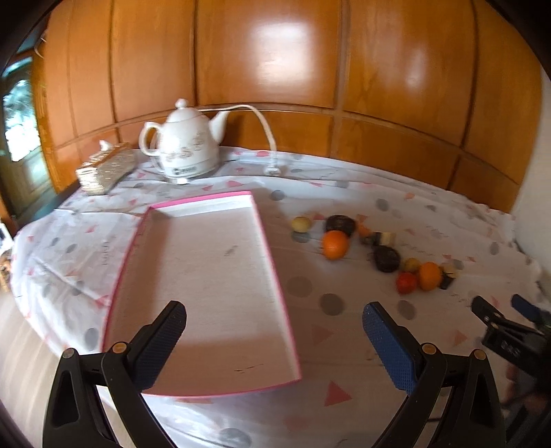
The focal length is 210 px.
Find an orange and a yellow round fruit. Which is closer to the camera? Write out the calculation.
Orange: pixel (335, 240), depth ≈ 26.1 cm
Yellow round fruit: pixel (301, 224), depth ≈ 30.8 cm
Comparison: 26.1 < 30.8
Answer: orange
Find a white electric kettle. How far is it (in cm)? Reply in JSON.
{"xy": [188, 139], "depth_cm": 39.3}
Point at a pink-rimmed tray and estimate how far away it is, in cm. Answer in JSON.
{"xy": [201, 252], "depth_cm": 27.7}
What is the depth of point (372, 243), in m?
0.299
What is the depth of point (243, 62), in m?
0.385
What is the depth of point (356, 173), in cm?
47.3
